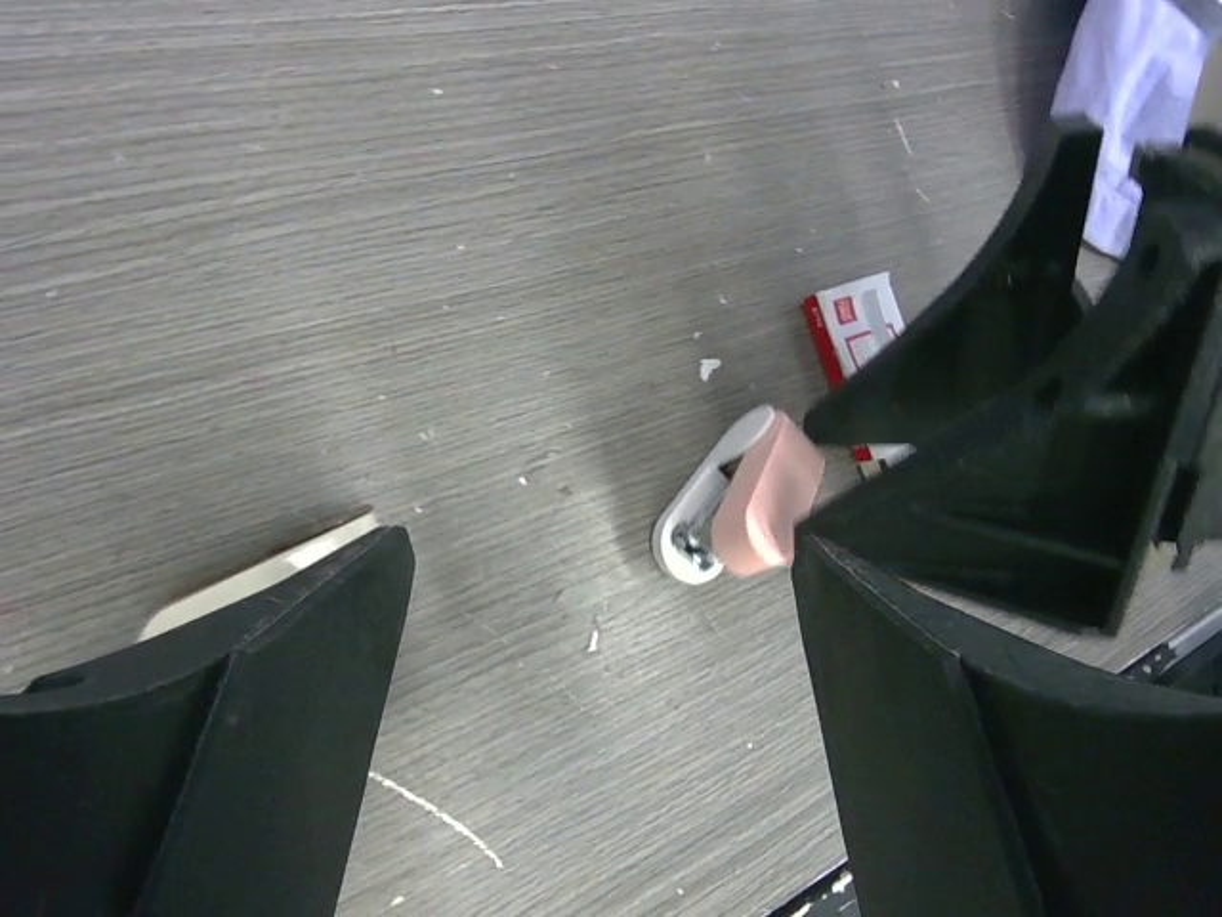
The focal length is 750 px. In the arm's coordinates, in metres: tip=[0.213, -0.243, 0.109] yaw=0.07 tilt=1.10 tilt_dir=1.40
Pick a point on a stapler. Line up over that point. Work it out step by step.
Stapler: pixel (745, 516)
Spot straight below the gripper: (478, 560)
Gap right in the picture ≈ 0.066 m
Gap up in the picture ≈ 0.013 m
Picture right, in the arm's axes = (cos(yaw), sin(yaw)) = (cos(0.07), sin(0.07)) = (0.998, 0.070)
Picture up, in the arm's axes = (-sin(yaw), cos(yaw)) = (-0.070, 0.998)
Move = gap right · picture right + gap up · picture up = 0.066 · (0.998, 0.070) + 0.013 · (-0.070, 0.998) = (0.065, 0.018) m
Goal = tip + move = (0.213, -0.243) + (0.065, 0.018) = (0.278, -0.225) m
Length of the move = √(0.065² + 0.018²) = 0.067 m
Lined up before moving (within 0.02 m)? 0.067 ≥ 0.02, so no
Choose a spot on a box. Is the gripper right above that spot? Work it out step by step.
Box: pixel (854, 325)
Spot straight below the gripper: (478, 560)
Gap right in the picture ≈ 0.140 m
Gap up in the picture ≈ 0.092 m
Picture right, in the arm's axes = (cos(yaw), sin(yaw)) = (cos(0.07), sin(0.07)) = (0.998, 0.070)
Picture up, in the arm's axes = (-sin(yaw), cos(yaw)) = (-0.070, 0.998)
Move = gap right · picture right + gap up · picture up = 0.140 · (0.998, 0.070) + 0.092 · (-0.070, 0.998) = (0.133, 0.102) m
Goal = tip + move = (0.213, -0.243) + (0.133, 0.102) = (0.346, -0.141) m
Length of the move = √(0.133² + 0.102²) = 0.168 m
Lined up (within 0.02 m)? 0.168 ≥ 0.02, so no
